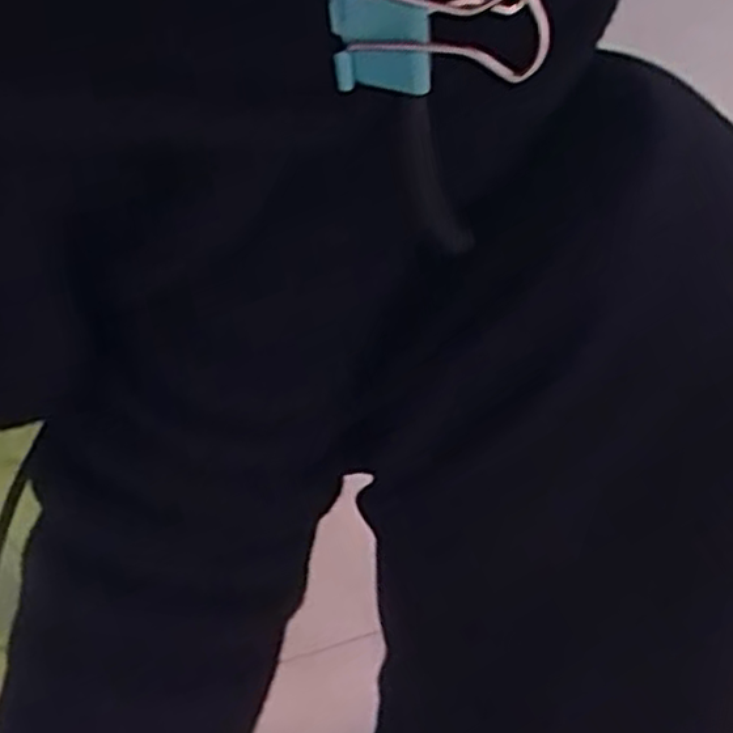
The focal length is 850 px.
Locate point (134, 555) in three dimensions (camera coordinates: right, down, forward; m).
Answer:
(-0.077, 0.063, 0.287)

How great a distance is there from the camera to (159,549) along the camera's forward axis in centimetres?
28.5

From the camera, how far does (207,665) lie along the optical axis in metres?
0.294

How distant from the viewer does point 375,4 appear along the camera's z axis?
0.135 metres

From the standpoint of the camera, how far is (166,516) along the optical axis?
0.937 feet

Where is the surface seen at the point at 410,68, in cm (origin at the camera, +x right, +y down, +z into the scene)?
(0.7, -4.9, 14.0)

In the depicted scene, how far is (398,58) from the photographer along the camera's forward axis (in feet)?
0.459

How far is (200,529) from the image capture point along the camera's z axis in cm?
28.7

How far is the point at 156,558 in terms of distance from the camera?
0.936ft

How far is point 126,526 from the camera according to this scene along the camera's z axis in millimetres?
289

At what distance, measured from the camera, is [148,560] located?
0.286 meters
